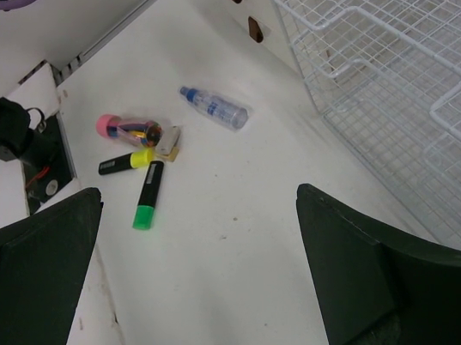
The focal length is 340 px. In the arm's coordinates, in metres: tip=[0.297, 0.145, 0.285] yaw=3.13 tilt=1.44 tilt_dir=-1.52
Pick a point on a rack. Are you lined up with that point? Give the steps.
Rack: at (375, 48)
Going straight down, the gripper lands at: (312, 286)
Offset right in the image ≈ 0.128 m
Offset up in the image ≈ 0.266 m
Image right, in the arm's axes = (cos(yaw), sin(yaw)) = (cos(3.13), sin(3.13)) = (-1.000, 0.012)
Image up, in the arm's axes = (-sin(yaw), cos(yaw)) = (-0.012, -1.000)
Move = offset right × image right + offset up × image up = 0.128 × (-1.000, 0.012) + 0.266 × (-0.012, -1.000) = (-0.131, -0.264) m
Target = tip + move = (0.297, 0.145) + (-0.131, -0.264) = (0.166, -0.119) m
Distance to move = √((-0.131)² + (-0.264)²) = 0.295 m
Lined up (within 0.02 m)? 0.295 ≥ 0.02, so no
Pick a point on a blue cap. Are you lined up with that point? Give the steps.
Blue cap: at (188, 93)
Going straight down, the gripper lands at: (312, 286)
Offset right in the image ≈ -0.137 m
Offset up in the image ≈ 0.290 m
Image right, in the arm's axes = (cos(yaw), sin(yaw)) = (cos(3.13), sin(3.13)) = (-1.000, 0.012)
Image up, in the arm's axes = (-sin(yaw), cos(yaw)) = (-0.012, -1.000)
Move = offset right × image right + offset up × image up = -0.137 × (-1.000, 0.012) + 0.290 × (-0.012, -1.000) = (0.134, -0.292) m
Target = tip + move = (0.297, 0.145) + (0.134, -0.292) = (0.431, -0.147) m
Distance to move = √(0.134² + (-0.292)²) = 0.321 m
Lined up (within 0.02 m)? 0.321 ≥ 0.02, so no
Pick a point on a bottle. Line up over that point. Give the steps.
Bottle: at (209, 104)
Going straight down, the gripper lands at: (312, 286)
Offset right in the image ≈ -0.105 m
Offset up in the image ≈ 0.264 m
Image right, in the arm's axes = (cos(yaw), sin(yaw)) = (cos(3.13), sin(3.13)) = (-1.000, 0.012)
Image up, in the arm's axes = (-sin(yaw), cos(yaw)) = (-0.012, -1.000)
Move = offset right × image right + offset up × image up = -0.105 × (-1.000, 0.012) + 0.264 × (-0.012, -1.000) = (0.102, -0.265) m
Target = tip + move = (0.297, 0.145) + (0.102, -0.265) = (0.399, -0.120) m
Distance to move = √(0.102² + (-0.265)²) = 0.284 m
Already lined up (within 0.02 m)? 0.284 ≥ 0.02, so no
